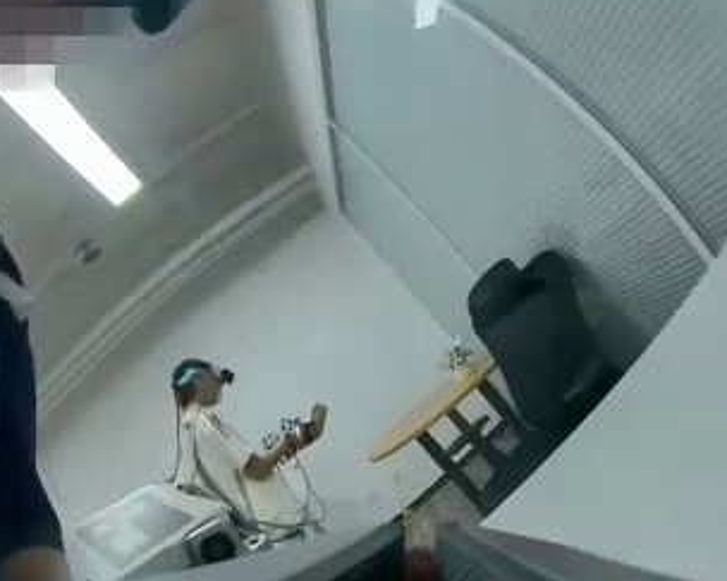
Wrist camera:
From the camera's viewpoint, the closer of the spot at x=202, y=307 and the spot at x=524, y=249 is the spot at x=524, y=249.
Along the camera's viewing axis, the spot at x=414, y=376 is 2.8 m out.
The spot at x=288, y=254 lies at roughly 3.3 m from the camera.
